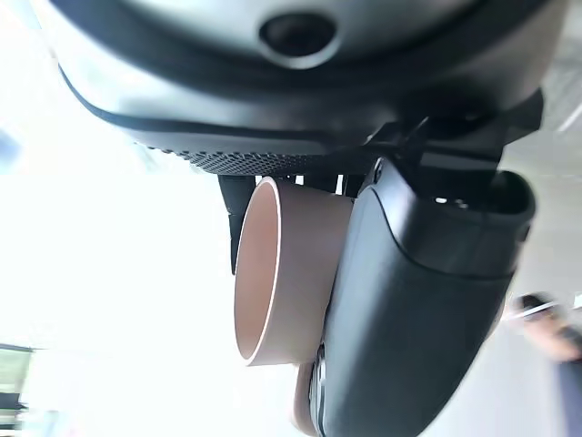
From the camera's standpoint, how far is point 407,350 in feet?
0.231

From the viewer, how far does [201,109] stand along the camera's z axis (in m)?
0.055

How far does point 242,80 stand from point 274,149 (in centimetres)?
1.7

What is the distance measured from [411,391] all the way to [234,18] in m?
0.092

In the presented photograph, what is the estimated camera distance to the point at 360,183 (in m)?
0.123

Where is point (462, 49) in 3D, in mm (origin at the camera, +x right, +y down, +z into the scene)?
(24, -27, 41)

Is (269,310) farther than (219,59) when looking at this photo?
Yes

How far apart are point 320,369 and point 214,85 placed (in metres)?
0.087

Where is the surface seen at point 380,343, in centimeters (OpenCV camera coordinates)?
(1.9, 2.9, 7.0)

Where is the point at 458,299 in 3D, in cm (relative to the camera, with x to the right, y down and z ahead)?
(3.5, 1.6, 6.3)

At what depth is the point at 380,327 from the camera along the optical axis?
0.225ft

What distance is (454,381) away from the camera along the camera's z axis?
2.92 inches

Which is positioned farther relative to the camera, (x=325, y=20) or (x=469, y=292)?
(x=469, y=292)

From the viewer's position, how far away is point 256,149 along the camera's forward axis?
0.065m

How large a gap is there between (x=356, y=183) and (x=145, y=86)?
0.092m

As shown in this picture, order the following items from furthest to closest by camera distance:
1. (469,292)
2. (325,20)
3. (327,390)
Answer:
(327,390)
(469,292)
(325,20)

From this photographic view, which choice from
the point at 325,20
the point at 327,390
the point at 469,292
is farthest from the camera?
the point at 327,390

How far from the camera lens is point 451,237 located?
5.6 centimetres

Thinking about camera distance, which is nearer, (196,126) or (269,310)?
(196,126)

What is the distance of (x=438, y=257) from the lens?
59 mm

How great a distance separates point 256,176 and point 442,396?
0.337 ft

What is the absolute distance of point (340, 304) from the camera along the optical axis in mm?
79

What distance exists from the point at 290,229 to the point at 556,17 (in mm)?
75
